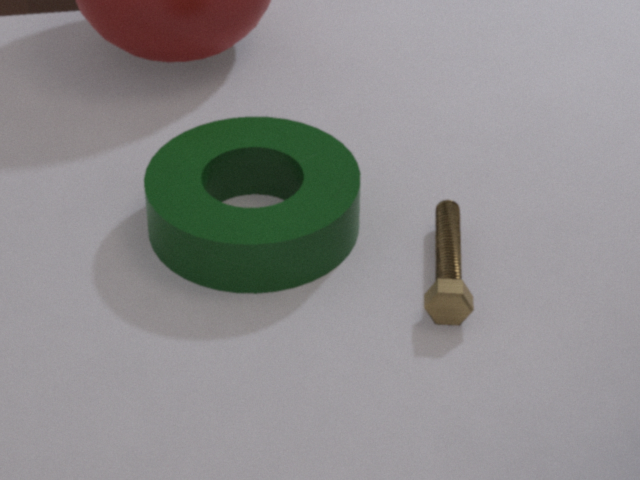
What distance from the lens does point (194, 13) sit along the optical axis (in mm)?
476

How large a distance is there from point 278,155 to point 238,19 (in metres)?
0.072

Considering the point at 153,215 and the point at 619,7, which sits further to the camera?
the point at 619,7

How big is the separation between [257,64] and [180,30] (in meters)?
0.044

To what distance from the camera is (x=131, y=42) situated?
0.489m

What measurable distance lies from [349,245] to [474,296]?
0.138ft

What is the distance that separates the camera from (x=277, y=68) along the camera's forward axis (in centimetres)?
51.3

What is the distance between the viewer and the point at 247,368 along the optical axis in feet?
1.272

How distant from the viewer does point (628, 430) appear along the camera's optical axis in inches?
14.57

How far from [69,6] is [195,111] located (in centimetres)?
133.0

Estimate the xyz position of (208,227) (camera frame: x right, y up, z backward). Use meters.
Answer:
(-0.033, 0.004, -0.407)

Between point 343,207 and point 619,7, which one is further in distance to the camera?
point 619,7

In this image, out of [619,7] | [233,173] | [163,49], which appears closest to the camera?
[233,173]

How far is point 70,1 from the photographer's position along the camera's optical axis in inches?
69.34

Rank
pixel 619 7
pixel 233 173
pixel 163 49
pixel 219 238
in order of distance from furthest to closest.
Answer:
pixel 619 7
pixel 163 49
pixel 233 173
pixel 219 238

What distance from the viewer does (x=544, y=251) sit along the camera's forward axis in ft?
1.409

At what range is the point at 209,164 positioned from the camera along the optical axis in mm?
434

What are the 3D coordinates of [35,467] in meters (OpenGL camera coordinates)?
(-0.074, -0.059, -0.358)

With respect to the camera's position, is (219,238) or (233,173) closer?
(219,238)

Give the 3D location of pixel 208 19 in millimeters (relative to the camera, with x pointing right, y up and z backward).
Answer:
(-39, 77, -479)

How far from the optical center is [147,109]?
0.491 metres

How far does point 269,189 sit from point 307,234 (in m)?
0.049

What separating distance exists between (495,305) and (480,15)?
0.174 meters
